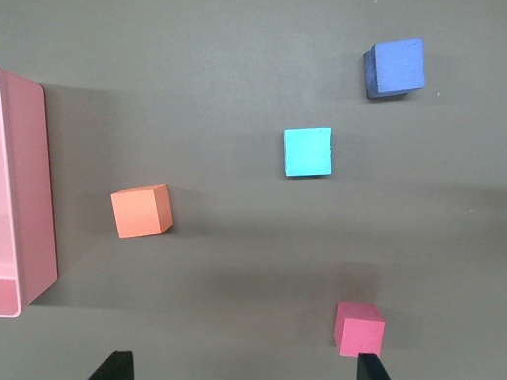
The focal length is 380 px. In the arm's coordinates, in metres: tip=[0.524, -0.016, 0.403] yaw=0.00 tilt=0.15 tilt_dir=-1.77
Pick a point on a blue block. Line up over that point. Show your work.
Blue block: pixel (395, 63)
Where the gripper would land: (271, 197)
Offset right in the picture ≈ 0.157 m
Offset up in the picture ≈ 0.176 m
Picture right, in the arm's axes = (cos(yaw), sin(yaw)) = (cos(0.00), sin(0.00)) = (1.000, 0.000)
Picture up, in the arm's axes = (-sin(yaw), cos(yaw)) = (0.000, 1.000)
Move = offset right × picture right + offset up × picture up = 0.157 × (1.000, 0.000) + 0.176 × (0.000, 1.000) = (0.157, 0.176) m
New position = tip + move = (0.524, -0.016) + (0.157, 0.176) = (0.681, 0.160) m
Distance to move = √(0.157² + 0.176²) = 0.236 m
Lined up to begin with (within 0.02 m)? 0.236 ≥ 0.02, so no
